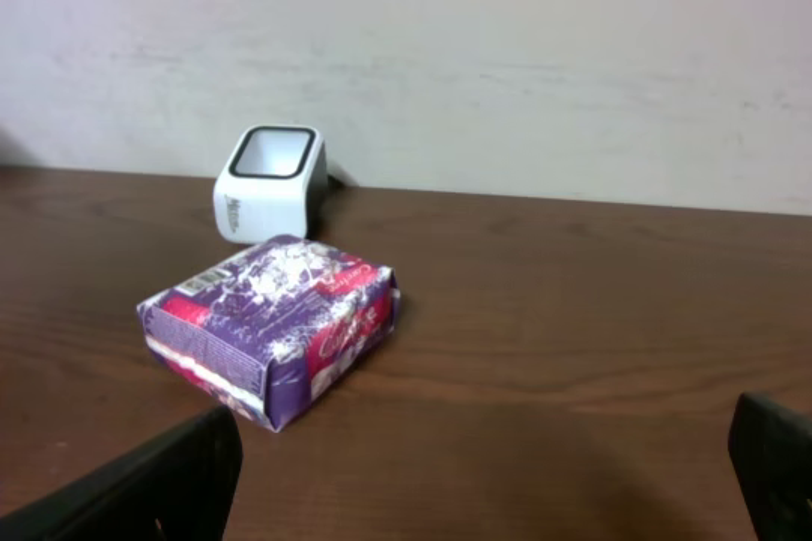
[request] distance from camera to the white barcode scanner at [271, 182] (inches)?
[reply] The depth is 17.9 inches.
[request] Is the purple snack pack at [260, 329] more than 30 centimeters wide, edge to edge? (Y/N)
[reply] N
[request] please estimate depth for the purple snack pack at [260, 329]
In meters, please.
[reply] 0.282 meters.
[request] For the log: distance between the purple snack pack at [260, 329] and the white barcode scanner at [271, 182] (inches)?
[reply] About 8.6 inches.
